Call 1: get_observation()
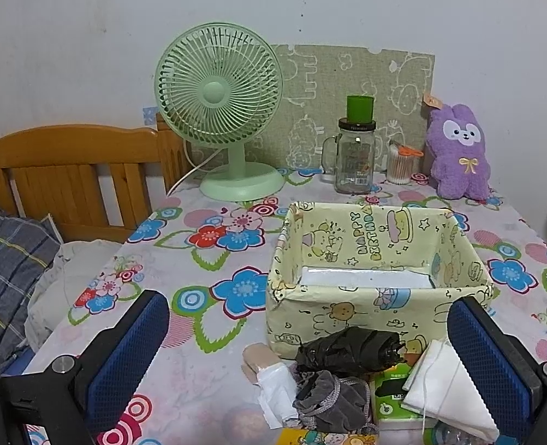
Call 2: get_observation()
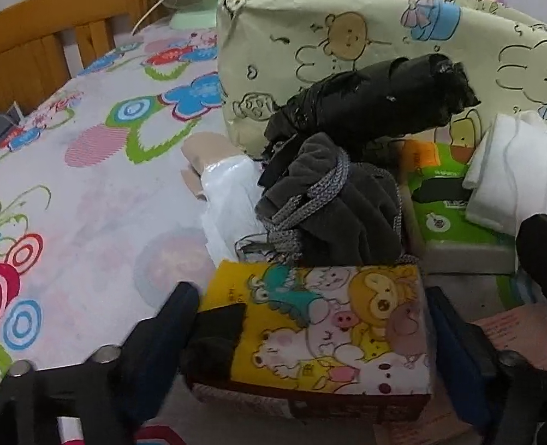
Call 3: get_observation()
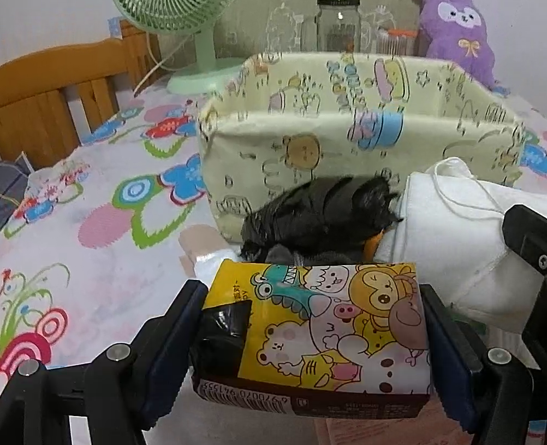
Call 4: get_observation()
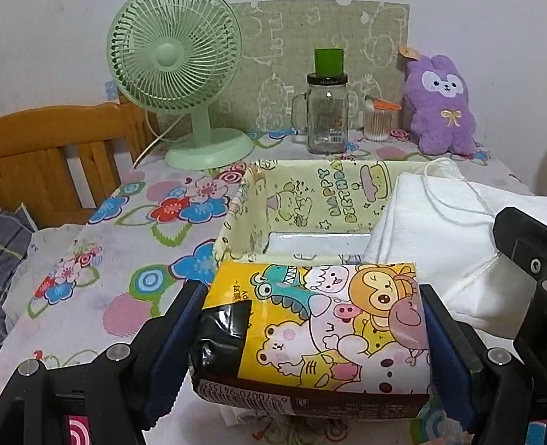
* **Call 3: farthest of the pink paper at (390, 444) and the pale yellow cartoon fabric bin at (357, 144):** the pale yellow cartoon fabric bin
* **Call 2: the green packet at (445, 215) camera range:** 127 mm
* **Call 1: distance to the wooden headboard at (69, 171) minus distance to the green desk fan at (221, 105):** 318 mm
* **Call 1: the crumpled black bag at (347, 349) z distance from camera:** 232 mm
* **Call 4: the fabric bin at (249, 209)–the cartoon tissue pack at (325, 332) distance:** 222 mm
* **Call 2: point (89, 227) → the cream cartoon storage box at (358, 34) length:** 169 mm
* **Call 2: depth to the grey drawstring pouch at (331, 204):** 114 mm
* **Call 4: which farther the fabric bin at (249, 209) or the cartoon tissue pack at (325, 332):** the fabric bin
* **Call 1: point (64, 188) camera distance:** 850 mm
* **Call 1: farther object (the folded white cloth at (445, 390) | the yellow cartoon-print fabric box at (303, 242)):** the yellow cartoon-print fabric box
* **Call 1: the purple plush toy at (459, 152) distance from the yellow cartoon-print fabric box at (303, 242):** 411 mm
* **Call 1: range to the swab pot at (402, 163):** 654 mm
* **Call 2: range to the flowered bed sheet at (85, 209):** 177 mm
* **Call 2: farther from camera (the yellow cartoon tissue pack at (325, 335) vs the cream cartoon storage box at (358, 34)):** the cream cartoon storage box
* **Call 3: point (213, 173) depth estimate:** 192 mm
